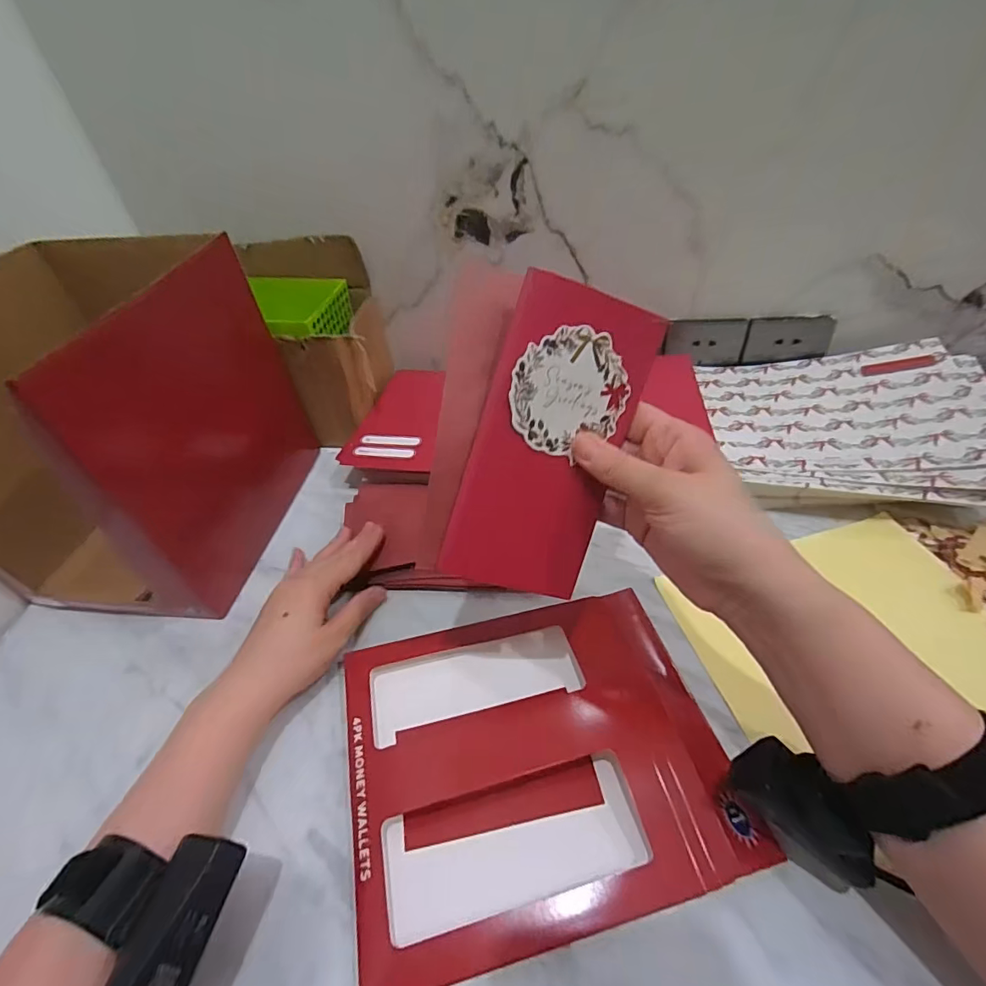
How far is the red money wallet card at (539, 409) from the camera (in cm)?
28.8
